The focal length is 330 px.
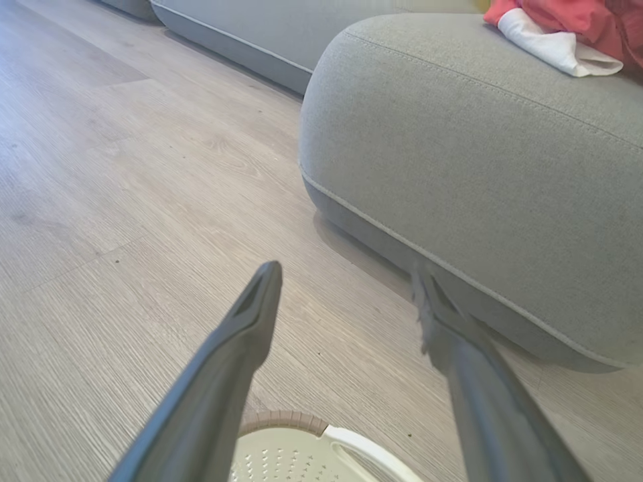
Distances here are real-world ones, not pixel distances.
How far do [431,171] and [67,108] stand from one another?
2.994 feet

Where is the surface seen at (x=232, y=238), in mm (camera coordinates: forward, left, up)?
(593, 156, 5)

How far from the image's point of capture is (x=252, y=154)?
2.617ft

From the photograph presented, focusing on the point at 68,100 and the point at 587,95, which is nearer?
the point at 587,95

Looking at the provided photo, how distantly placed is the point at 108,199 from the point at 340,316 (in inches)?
18.52

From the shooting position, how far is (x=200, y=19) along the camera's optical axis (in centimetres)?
116.4

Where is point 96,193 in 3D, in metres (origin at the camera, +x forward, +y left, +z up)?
(0.631, 0.410, 0.087)

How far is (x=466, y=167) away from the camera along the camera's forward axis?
14.24 inches

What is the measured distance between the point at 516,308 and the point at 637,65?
32.3 centimetres

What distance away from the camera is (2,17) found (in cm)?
125.9

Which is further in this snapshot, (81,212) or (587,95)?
(81,212)

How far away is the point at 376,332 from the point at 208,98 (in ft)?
2.824

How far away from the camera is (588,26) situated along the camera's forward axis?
0.320m

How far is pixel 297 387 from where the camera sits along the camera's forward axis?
1.379 ft

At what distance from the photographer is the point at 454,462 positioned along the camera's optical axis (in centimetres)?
37.6

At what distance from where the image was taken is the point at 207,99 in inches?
38.76

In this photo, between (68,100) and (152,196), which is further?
(68,100)

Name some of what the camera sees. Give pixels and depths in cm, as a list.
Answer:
- clothing (607,31): 32.1 cm
- seat (532,187): 32.5 cm
